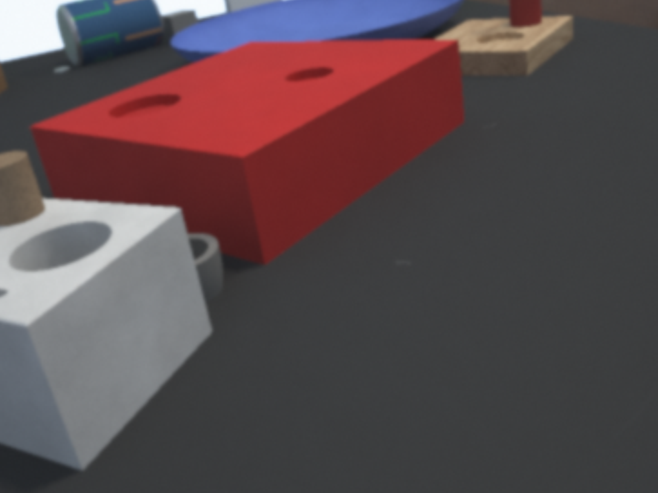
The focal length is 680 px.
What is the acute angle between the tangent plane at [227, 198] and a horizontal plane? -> 90 deg
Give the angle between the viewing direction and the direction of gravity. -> 62 deg
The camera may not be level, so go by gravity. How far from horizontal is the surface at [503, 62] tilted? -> 90 deg
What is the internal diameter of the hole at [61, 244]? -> 3.3 cm
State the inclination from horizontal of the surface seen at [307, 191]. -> 90 deg
